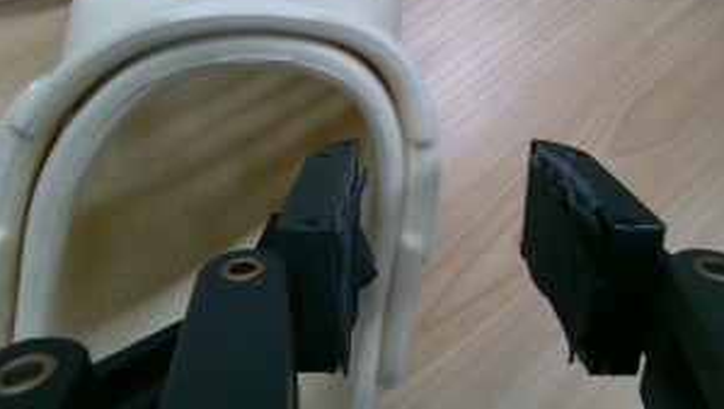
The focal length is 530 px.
For the spot at pixel 146,291 and the spot at pixel 579,136, which is farther from the camera? The spot at pixel 579,136 is further away.
how far away is the spot at pixel 451,209 from the camera in this shot
Answer in mm. Somewhere near 193 millimeters.
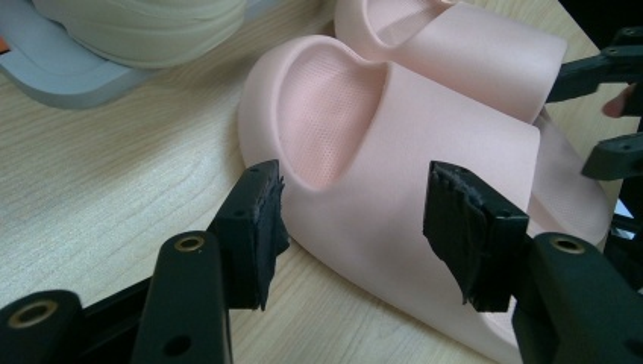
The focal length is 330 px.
For the spot at pixel 213,210 and the spot at pixel 331,15, which is farther from the camera? The spot at pixel 331,15 is further away.
how far away is the spot at pixel 47,285 from the camera in this shot
Answer in mm. Somewhere near 123 millimeters.
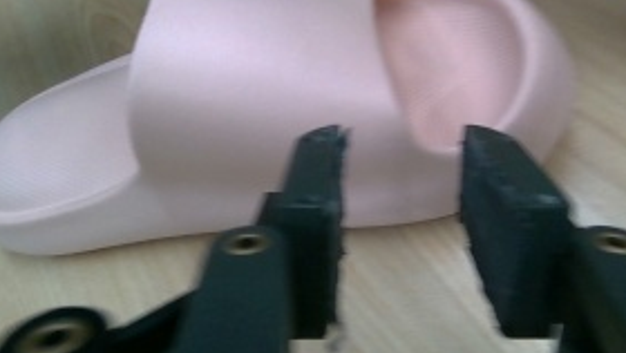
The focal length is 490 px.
For the spot at pixel 582,52 and the spot at pixel 255,251, which is farther from the camera? The spot at pixel 582,52 is further away.
how far away is the spot at pixel 220,217 from the camera in this shot
Answer in mm. Somewhere near 187 millimeters.
